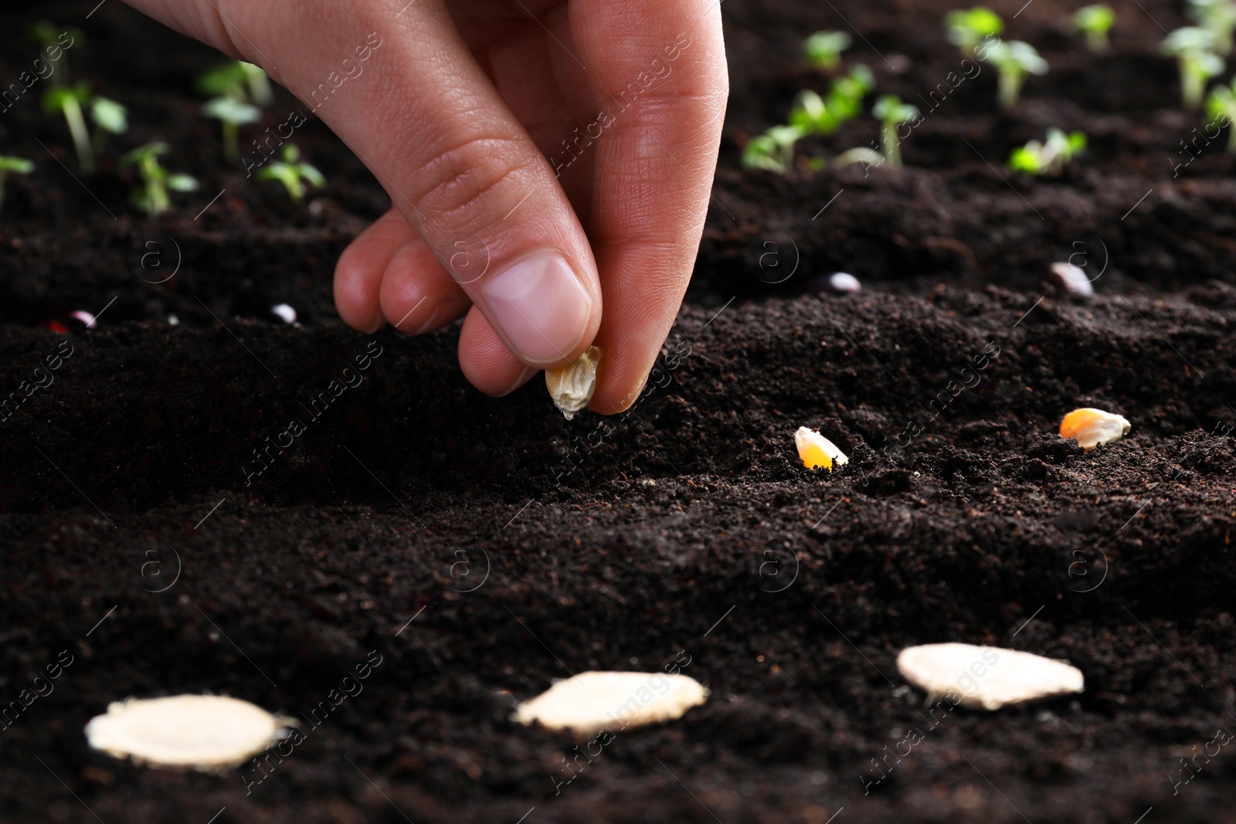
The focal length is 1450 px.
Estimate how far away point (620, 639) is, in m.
0.163
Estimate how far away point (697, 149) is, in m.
0.188
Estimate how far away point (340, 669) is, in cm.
15.6
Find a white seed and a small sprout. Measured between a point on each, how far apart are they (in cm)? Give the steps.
White seed: at (185, 730), depth ≈ 14.9 cm
Small sprout: at (73, 119), depth ≈ 27.5 cm
Difference in the image plane ≈ 10.6 cm
Depth difference = 27.5 − 14.9 = 12.6 cm
Total distance = √(difference in the image plane² + depth difference²) = √(10.6² + 12.6²) = 16.5 cm
